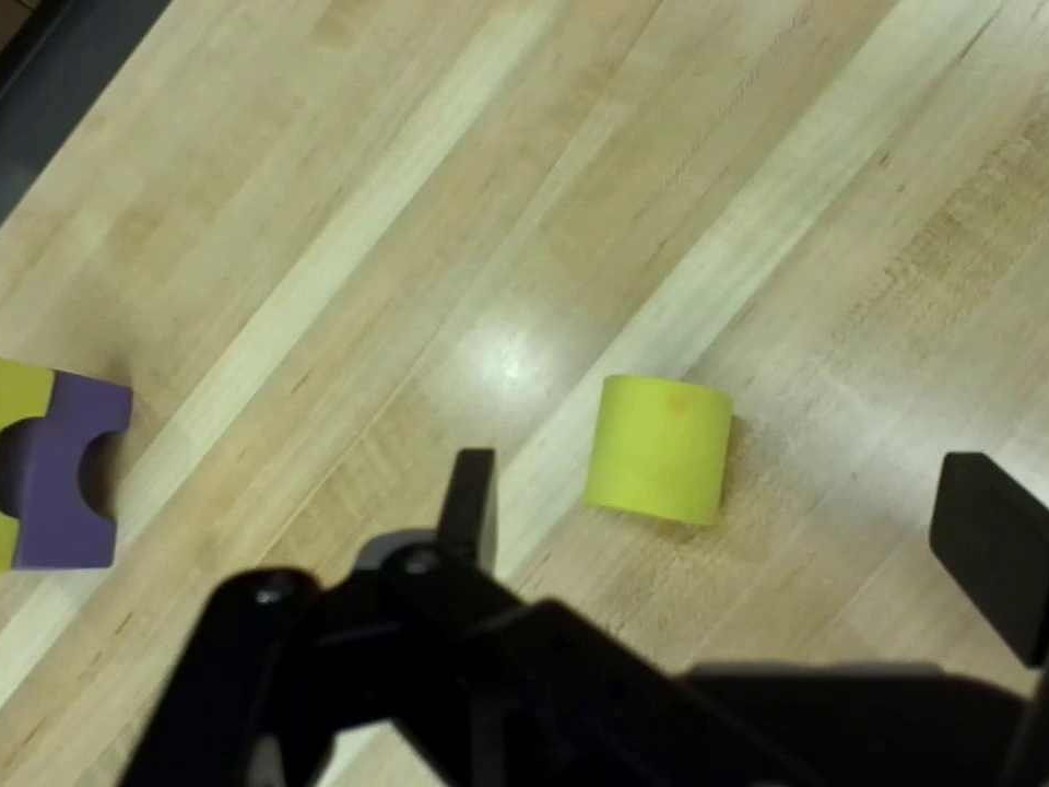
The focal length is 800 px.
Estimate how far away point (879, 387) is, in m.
0.226
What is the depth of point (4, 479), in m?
0.297
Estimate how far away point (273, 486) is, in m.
0.306
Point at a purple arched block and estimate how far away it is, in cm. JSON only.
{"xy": [68, 533], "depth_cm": 31.2}
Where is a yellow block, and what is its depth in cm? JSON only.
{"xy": [664, 417], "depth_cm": 21.3}
